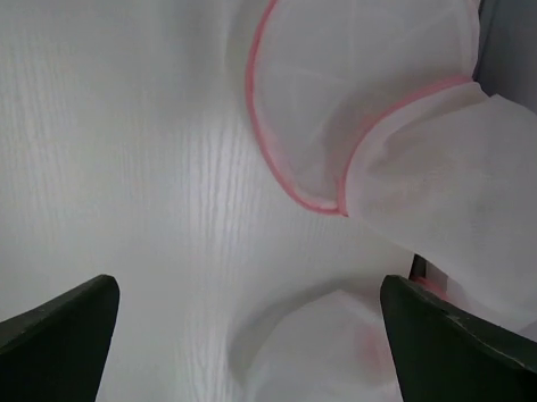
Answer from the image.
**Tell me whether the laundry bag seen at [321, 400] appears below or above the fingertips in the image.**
below

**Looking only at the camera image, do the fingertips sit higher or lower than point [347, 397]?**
higher

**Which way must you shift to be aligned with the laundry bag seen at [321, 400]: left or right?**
right

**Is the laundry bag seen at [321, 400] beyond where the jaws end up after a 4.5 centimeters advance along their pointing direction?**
no

